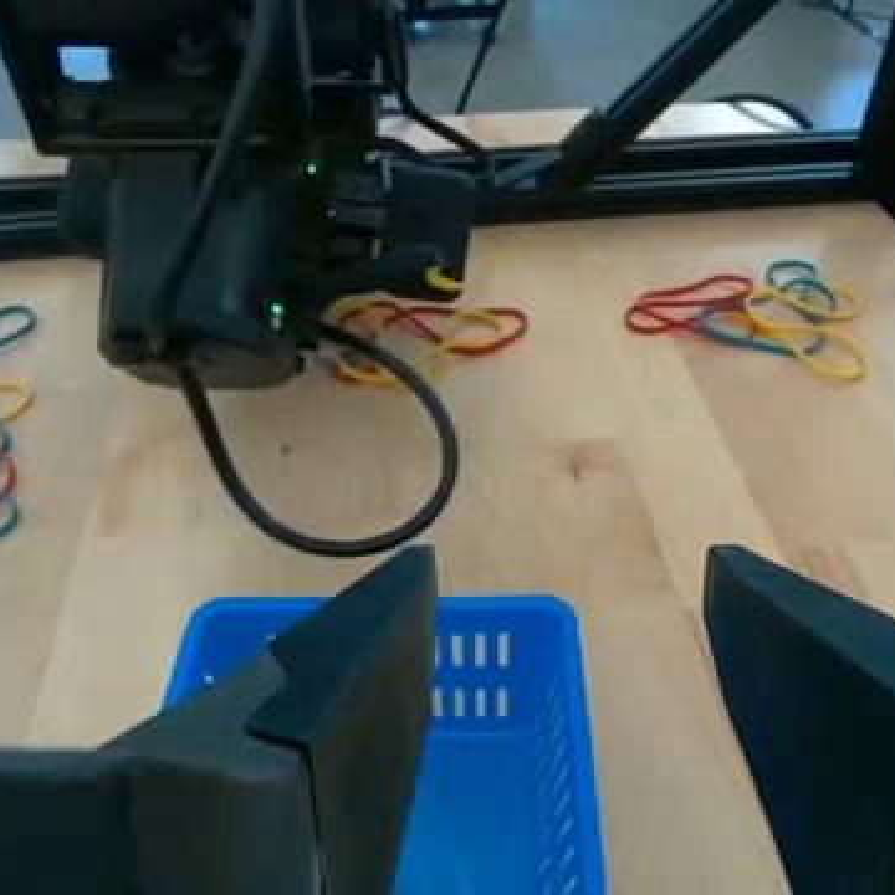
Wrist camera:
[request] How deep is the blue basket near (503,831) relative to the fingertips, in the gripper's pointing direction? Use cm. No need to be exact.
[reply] Close to 9cm.
